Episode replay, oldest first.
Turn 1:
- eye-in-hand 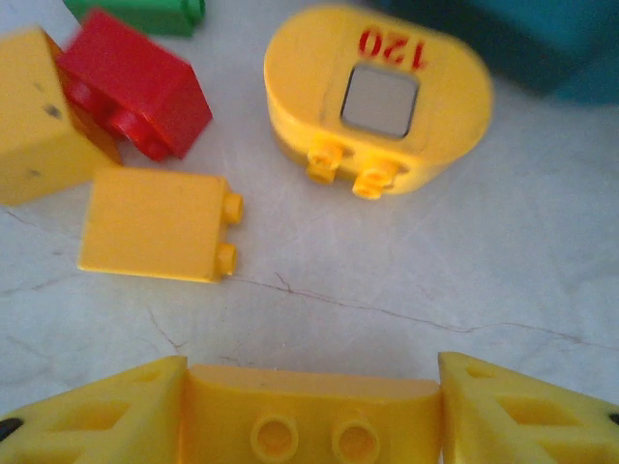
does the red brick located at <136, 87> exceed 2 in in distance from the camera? yes
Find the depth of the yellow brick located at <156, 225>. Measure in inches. approximately 4.3 in
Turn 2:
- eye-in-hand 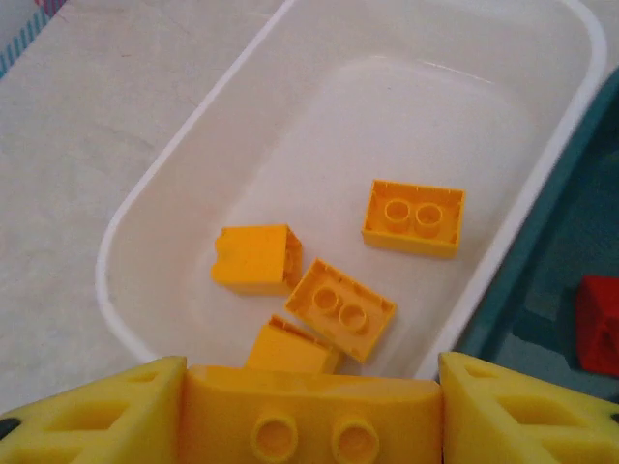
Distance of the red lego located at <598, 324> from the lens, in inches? approximately 6.2 in
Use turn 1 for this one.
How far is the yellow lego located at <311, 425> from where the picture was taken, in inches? approximately 2.8 in
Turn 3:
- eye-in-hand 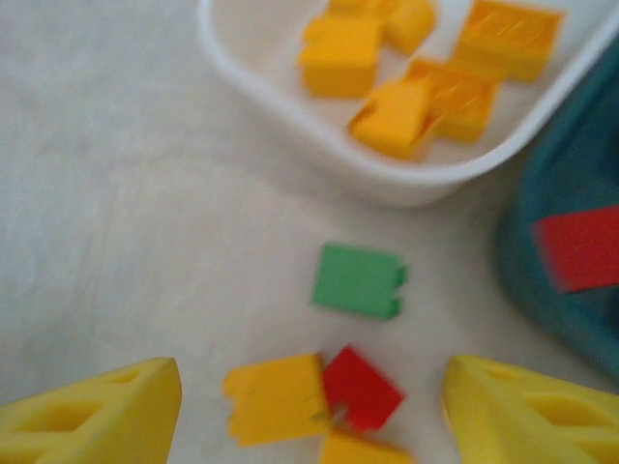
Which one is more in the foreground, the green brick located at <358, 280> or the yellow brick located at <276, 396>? the yellow brick
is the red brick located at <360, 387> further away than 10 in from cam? no
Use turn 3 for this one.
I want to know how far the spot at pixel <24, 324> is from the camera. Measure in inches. approximately 8.4 in
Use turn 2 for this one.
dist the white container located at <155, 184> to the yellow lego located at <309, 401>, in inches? approximately 6.1 in
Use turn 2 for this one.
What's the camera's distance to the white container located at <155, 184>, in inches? approximately 7.7 in
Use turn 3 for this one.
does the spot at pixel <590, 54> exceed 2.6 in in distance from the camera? yes
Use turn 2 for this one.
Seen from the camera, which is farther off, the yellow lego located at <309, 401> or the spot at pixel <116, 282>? the spot at pixel <116, 282>
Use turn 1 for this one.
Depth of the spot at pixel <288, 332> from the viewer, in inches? approximately 4.8 in
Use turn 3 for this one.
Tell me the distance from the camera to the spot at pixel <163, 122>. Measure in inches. approximately 9.4 in
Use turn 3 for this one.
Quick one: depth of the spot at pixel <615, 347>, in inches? approximately 4.7 in
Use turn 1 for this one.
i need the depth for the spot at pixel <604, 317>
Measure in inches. approximately 5.0 in
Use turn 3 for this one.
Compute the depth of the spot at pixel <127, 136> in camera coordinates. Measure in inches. approximately 9.4 in
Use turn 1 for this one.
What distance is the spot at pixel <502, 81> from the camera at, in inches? approximately 5.4 in
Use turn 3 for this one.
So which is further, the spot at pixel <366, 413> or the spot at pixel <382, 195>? the spot at pixel <382, 195>
